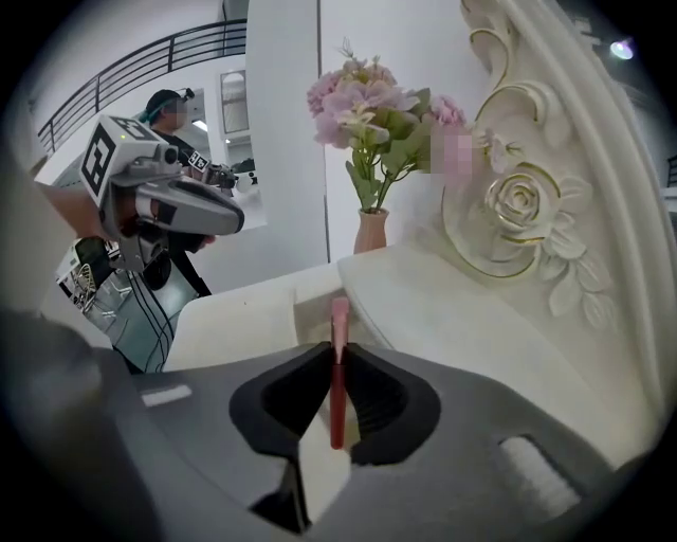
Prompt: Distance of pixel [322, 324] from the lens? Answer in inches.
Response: 7.5 in

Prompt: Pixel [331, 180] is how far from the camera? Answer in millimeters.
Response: 537 mm

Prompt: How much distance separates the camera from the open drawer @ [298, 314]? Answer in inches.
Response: 6.5 in

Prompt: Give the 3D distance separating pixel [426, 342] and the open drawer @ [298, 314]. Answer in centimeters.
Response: 12.5 cm

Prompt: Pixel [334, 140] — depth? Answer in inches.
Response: 4.2 in

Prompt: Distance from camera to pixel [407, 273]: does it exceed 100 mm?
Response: yes

